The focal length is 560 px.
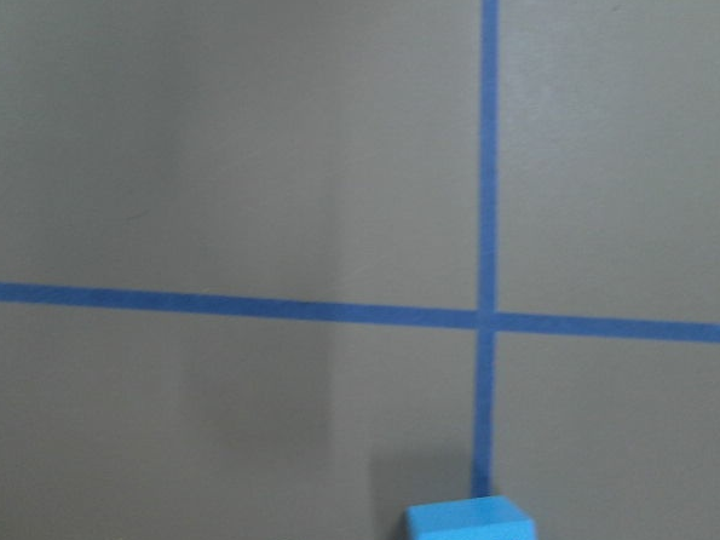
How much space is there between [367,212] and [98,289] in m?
0.148

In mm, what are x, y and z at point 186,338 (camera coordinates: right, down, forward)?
(-90, 35, 290)

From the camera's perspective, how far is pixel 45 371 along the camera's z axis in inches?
11.26

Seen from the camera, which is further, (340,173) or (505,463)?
(340,173)

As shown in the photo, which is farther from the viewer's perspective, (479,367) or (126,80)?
(126,80)

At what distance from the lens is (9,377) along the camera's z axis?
28.5 cm

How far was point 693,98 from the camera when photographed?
0.319 m

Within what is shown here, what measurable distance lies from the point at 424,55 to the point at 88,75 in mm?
190

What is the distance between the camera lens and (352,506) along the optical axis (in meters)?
0.278

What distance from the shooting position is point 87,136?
1.011 feet

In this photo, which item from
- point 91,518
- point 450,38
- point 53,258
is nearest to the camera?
point 91,518

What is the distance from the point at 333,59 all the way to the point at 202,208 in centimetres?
11.2

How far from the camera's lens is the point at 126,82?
0.314m

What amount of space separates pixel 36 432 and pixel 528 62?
1.080 feet

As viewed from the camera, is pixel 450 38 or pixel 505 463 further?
pixel 450 38

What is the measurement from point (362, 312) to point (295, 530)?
0.367 feet

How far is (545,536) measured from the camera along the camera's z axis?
0.277 meters

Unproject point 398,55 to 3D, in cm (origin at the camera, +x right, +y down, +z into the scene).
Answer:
(2.2, -12.2, 32.0)

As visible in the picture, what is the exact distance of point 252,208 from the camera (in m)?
0.303

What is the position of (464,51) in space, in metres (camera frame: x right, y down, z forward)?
(0.059, -0.125, 0.321)

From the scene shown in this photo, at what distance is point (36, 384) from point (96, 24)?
0.665ft

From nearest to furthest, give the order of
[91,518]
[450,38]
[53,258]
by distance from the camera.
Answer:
[91,518]
[53,258]
[450,38]

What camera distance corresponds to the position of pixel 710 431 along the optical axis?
0.288 meters
